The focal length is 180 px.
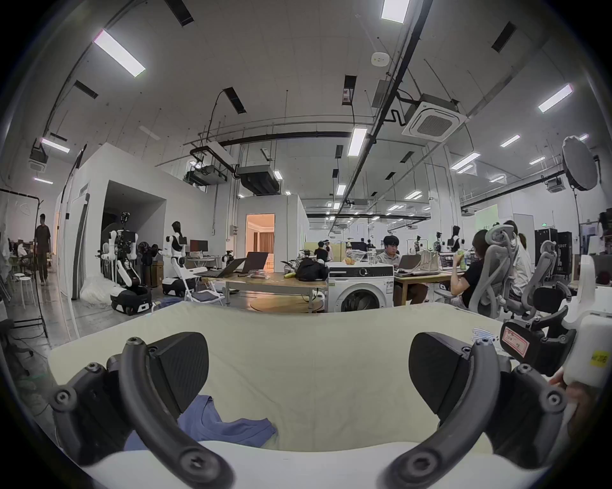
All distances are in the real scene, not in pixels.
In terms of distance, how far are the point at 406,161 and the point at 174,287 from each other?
9.71m

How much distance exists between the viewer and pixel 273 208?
658.1cm

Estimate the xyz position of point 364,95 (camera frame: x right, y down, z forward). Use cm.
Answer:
(164.1, -424.1, 383.9)

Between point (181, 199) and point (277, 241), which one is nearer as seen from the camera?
point (181, 199)

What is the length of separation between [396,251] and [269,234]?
16.644 feet

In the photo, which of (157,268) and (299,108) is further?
(299,108)

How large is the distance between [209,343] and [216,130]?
688.9cm

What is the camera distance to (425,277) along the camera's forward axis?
139.1 cm

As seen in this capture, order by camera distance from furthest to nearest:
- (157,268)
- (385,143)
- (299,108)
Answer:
(385,143) → (299,108) → (157,268)

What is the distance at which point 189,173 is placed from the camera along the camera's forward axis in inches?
191.36

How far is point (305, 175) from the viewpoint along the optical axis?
29.824 feet

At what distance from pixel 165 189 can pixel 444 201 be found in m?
9.12

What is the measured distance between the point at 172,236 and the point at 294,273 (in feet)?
9.86

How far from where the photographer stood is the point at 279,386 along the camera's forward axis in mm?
417

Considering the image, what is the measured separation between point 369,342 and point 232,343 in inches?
23.08

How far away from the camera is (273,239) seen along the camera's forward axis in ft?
21.53

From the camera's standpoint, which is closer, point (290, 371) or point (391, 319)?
point (290, 371)

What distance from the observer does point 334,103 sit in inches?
167.25

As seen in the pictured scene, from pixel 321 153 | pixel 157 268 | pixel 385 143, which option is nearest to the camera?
pixel 157 268

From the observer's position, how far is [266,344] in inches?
26.78

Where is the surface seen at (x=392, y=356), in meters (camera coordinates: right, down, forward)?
(0.322, 0.417, 0.546)

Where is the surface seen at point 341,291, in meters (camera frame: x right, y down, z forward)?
(0.294, 0.388, 1.481)

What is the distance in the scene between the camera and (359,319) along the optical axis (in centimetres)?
100.6
